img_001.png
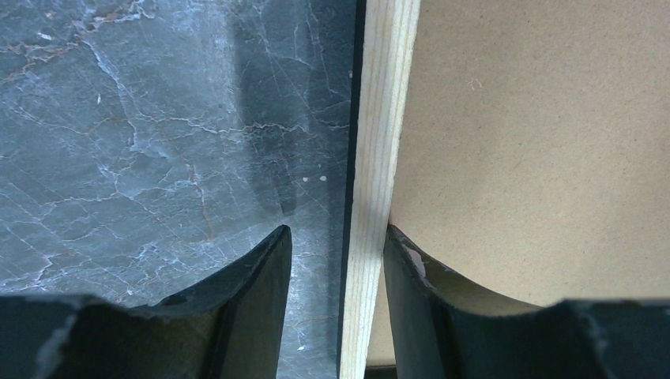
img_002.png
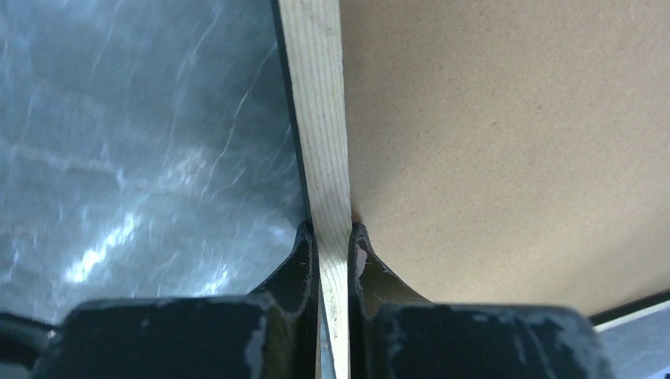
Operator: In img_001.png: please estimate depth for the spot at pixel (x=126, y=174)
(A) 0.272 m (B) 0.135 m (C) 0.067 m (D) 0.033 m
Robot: B
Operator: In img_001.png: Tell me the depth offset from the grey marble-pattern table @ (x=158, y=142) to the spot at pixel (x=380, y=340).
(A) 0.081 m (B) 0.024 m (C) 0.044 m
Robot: A
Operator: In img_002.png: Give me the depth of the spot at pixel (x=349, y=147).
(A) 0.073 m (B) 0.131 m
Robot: B
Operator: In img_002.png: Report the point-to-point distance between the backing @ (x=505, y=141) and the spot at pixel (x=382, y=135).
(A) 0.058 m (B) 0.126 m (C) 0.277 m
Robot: A
